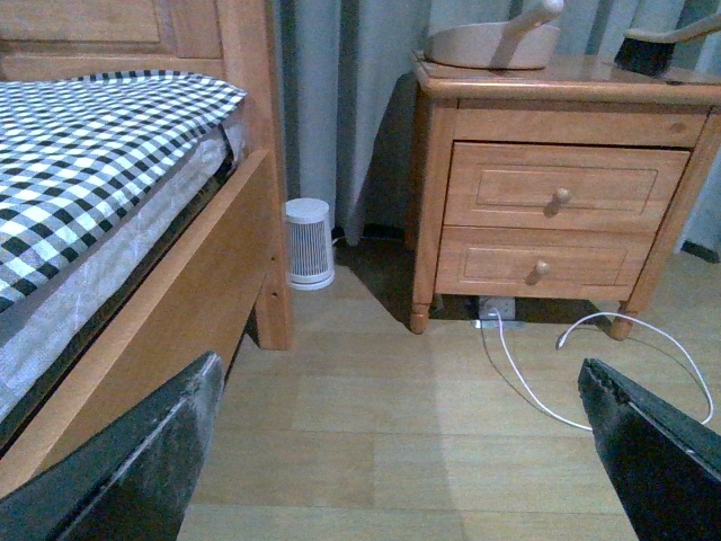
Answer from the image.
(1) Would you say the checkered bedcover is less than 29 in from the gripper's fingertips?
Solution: Yes
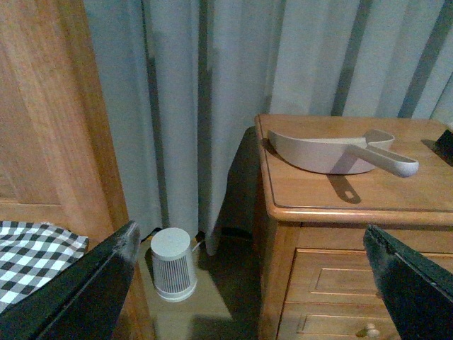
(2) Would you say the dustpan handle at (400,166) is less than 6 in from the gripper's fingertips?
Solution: No
